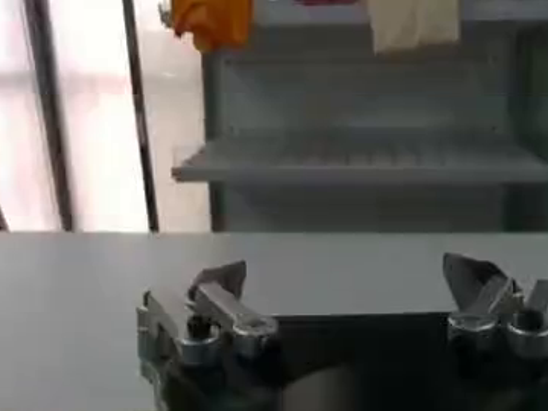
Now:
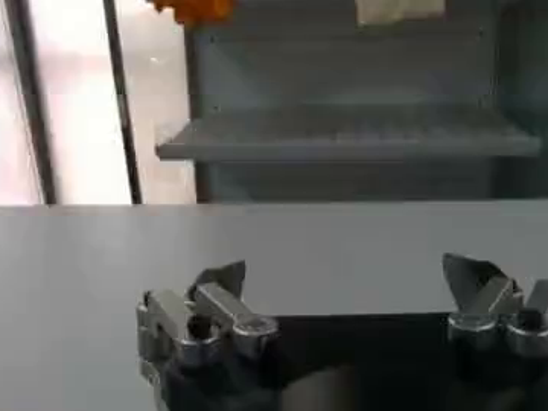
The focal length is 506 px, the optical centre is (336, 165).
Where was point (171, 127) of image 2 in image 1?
[187, 149]
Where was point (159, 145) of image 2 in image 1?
[175, 167]
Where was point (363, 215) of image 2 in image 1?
[379, 245]
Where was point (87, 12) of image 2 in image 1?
[108, 35]
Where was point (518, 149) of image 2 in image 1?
[533, 176]
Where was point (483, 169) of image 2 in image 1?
[497, 194]
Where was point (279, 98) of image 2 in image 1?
[294, 120]
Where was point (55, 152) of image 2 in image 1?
[73, 171]
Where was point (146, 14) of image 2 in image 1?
[165, 37]
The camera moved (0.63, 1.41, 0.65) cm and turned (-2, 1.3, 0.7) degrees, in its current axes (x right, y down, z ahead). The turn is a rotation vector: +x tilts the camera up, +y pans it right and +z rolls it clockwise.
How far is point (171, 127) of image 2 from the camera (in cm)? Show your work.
Same point in image 1: (187, 149)
Lens distortion: small
Corrected for the turn = (187, 149) rotated by (2, -1.3, -0.7) degrees = (174, 133)
Disparity in y = 133 - 127 = 6 px, too small to triangulate
Depth by eye ≈ 133.5 cm
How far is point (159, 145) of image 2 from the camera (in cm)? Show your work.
Same point in image 1: (175, 167)
Lens distortion: small
Corrected for the turn = (175, 167) rotated by (2, -1.3, -0.7) degrees = (162, 151)
Disparity in y = 151 - 145 = 6 px, too small to triangulate
Depth by eye ≈ 121.1 cm
